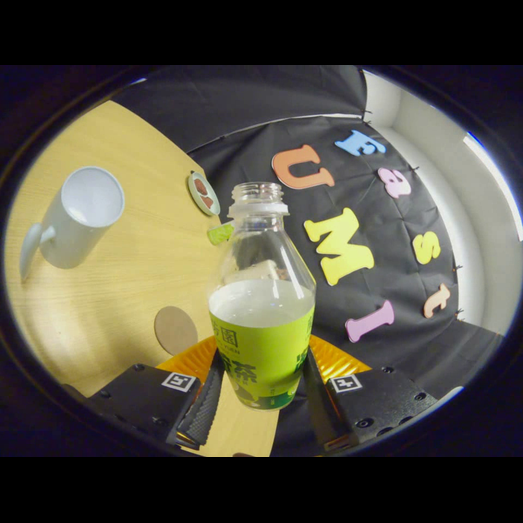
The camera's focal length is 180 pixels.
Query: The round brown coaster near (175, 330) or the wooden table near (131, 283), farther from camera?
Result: the round brown coaster
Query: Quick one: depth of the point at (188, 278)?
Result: 40.6 centimeters
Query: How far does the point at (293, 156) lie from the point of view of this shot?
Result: 75.1 centimeters
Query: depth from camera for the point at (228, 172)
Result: 77.4 centimeters
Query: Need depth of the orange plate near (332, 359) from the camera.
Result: 9.2 centimeters
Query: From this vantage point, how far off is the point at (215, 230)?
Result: 58.5 centimeters
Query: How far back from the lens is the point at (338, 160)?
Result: 73.4 centimeters
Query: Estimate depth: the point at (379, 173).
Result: 70.4 centimeters
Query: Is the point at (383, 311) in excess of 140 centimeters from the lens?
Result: no
